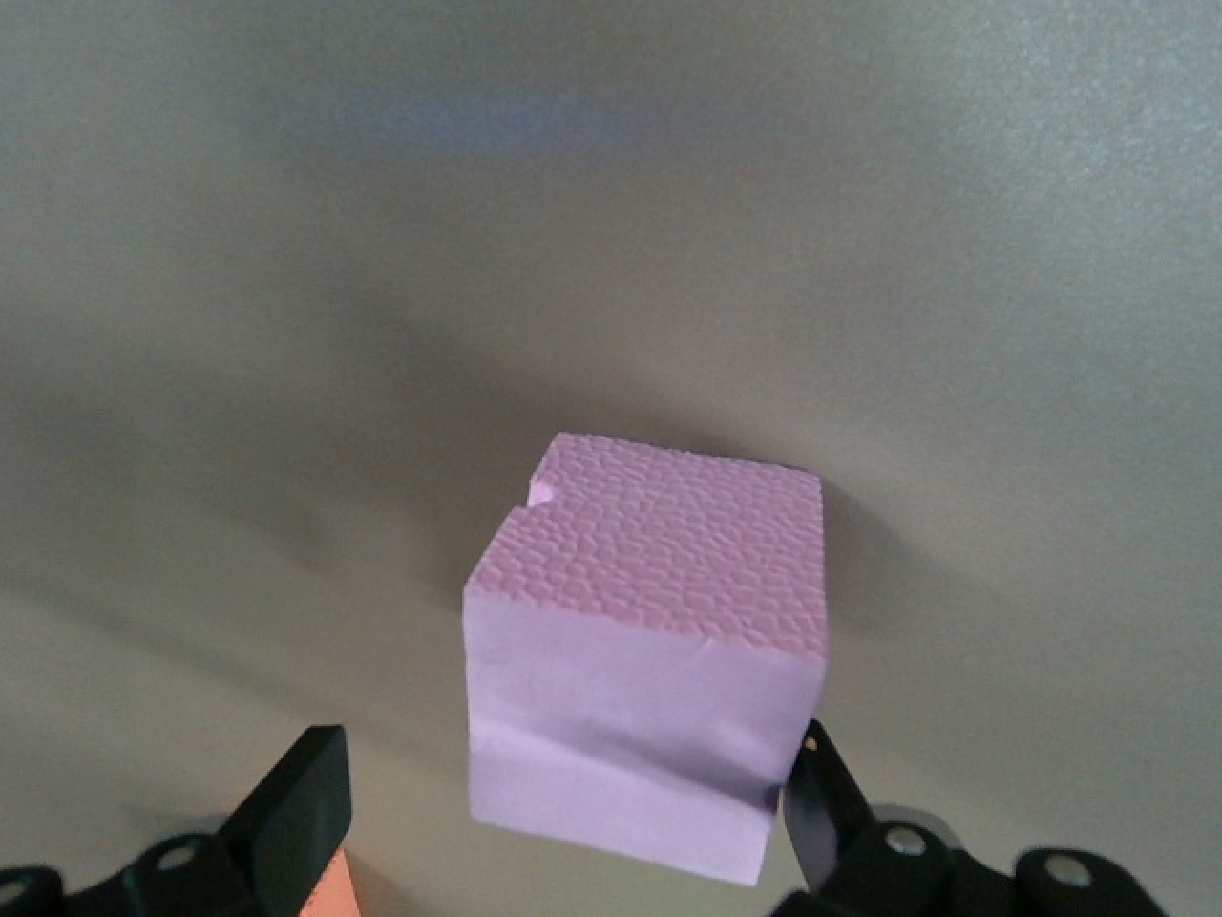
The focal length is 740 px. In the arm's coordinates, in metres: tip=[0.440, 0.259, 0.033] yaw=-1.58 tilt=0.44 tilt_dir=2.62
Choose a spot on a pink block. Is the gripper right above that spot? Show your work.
Pink block: at (650, 648)
Going straight down, the gripper lands at: (567, 730)
Error right in the picture ~ 0.023 m
Error up in the picture ~ 0.050 m
Picture right, in the arm's axes = (cos(yaw), sin(yaw)) = (cos(-1.58), sin(-1.58)) = (-0.009, -1.000)
Picture up, in the arm's axes = (-sin(yaw), cos(yaw)) = (1.000, -0.009)
Move = error right * picture right + error up * picture up = 0.023 * (-0.009, -1.000) + 0.050 * (1.000, -0.009) = (0.050, -0.023) m
Goal = tip + move = (0.440, 0.259) + (0.050, -0.023) = (0.490, 0.236) m
Length of the move = sqrt(0.050**2 + (-0.023)**2) = 0.055 m
Lined up (within 0.02 m)? 0.055 >= 0.02, so no
